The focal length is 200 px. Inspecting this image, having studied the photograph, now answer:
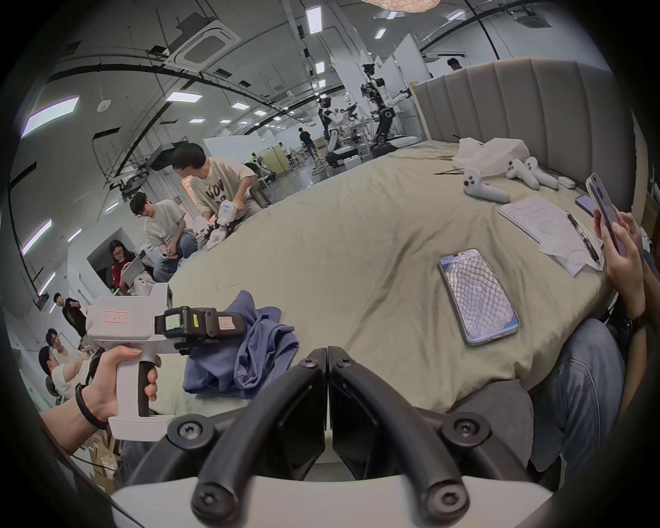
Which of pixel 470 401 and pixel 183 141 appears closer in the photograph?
pixel 470 401

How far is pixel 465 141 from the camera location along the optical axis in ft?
1.539

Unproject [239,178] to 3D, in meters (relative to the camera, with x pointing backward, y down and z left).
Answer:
(-1.270, -0.640, 0.679)

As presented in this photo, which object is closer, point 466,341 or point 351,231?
point 466,341

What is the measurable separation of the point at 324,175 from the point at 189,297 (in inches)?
150.08

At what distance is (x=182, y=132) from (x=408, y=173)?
324.80 inches

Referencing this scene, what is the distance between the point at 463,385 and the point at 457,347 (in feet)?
0.148

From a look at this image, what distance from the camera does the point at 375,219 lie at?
46.1 centimetres

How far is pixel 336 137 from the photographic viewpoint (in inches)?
141.46

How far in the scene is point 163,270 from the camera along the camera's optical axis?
1448mm

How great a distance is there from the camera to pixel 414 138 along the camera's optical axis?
213.8 cm

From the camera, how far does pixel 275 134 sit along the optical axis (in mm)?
5970

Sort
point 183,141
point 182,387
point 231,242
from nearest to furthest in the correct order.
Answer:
point 182,387, point 231,242, point 183,141

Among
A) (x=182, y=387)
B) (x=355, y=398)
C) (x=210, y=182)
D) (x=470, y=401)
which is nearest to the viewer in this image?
(x=355, y=398)

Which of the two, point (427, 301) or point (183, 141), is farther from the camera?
point (183, 141)

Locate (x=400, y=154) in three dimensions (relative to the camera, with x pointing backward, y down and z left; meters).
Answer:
(-0.881, -0.578, -0.367)

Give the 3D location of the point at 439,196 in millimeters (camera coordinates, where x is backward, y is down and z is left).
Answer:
(-423, -172, -275)

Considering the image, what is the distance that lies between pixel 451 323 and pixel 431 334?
0.029m

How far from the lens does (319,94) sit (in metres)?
5.179

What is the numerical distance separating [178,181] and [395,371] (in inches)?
346.99

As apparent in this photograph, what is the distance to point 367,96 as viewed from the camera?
6.649 feet

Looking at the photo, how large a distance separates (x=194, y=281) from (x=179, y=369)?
51.4cm

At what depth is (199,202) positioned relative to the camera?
53.13 inches
